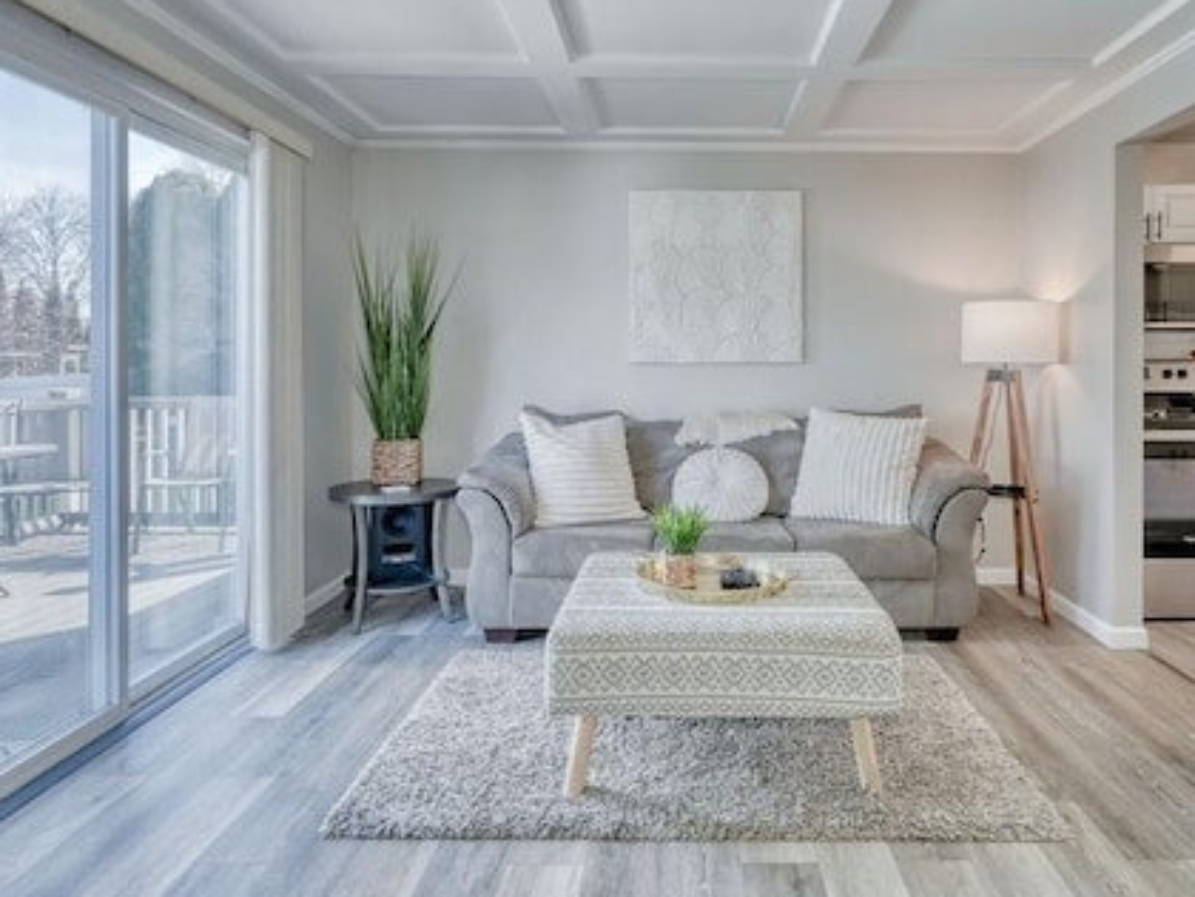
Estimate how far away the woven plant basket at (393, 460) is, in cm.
407.0
